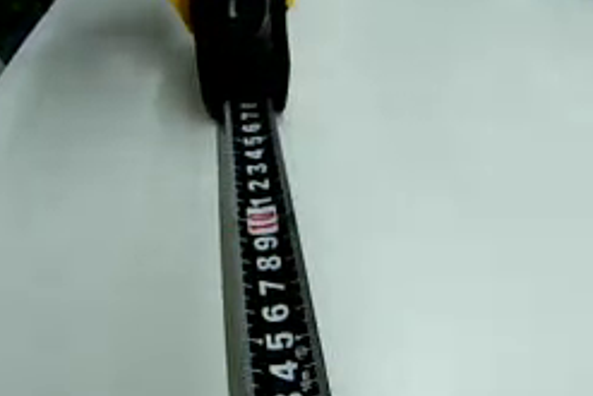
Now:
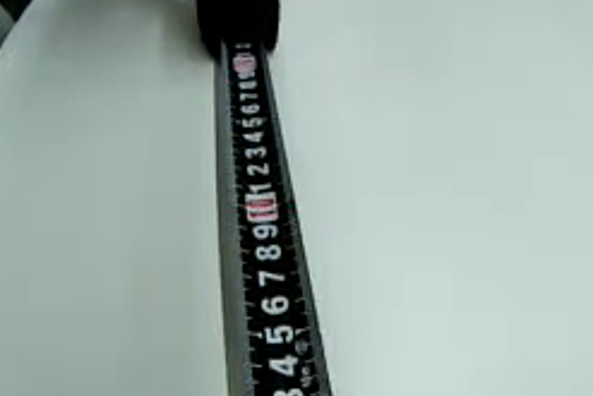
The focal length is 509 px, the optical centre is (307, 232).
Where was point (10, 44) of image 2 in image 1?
[0, 89]
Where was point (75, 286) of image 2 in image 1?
[63, 380]
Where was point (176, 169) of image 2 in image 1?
[173, 245]
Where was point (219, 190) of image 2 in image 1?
[221, 273]
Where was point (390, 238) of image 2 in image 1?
[411, 331]
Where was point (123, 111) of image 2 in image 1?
[116, 174]
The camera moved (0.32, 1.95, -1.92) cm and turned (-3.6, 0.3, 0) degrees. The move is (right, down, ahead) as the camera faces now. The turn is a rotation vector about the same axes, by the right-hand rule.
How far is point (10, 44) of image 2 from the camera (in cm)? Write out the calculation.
Same point in image 1: (0, 89)
Lens distortion: too large to triangulate
Estimated depth: about 29.2 cm
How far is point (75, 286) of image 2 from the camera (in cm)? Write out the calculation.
Same point in image 1: (63, 380)
Lens distortion: too large to triangulate
Estimated depth: about 17.0 cm
